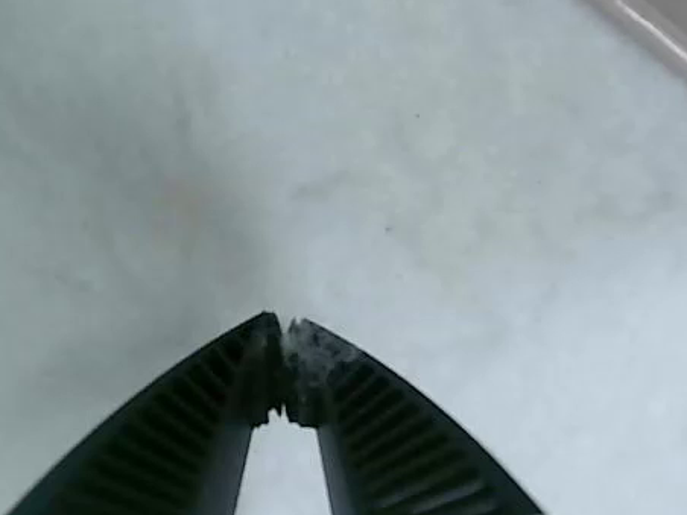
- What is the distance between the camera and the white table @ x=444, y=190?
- 15.2 centimeters.
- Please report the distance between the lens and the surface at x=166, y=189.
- 13.7 centimeters.
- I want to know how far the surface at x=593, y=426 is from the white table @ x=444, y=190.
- 6.5 centimeters.
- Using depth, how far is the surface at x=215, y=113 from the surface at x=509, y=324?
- 8.0 centimeters.
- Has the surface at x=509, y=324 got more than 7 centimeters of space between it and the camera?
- Yes.
